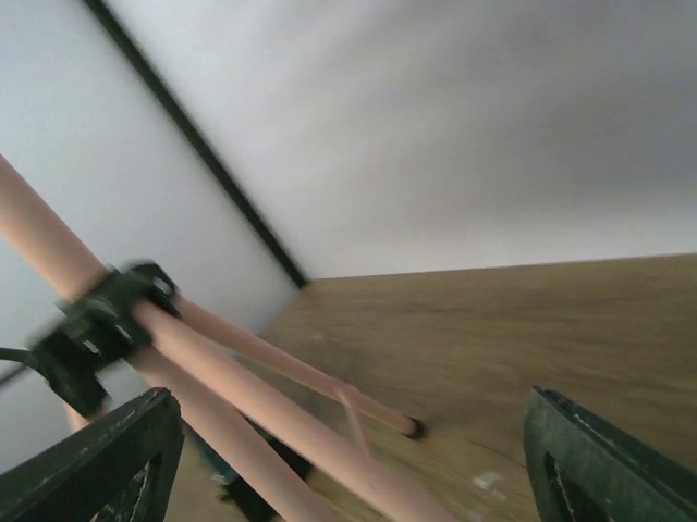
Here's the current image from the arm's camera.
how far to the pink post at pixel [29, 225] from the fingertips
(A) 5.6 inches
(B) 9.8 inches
(A) 5.6 inches
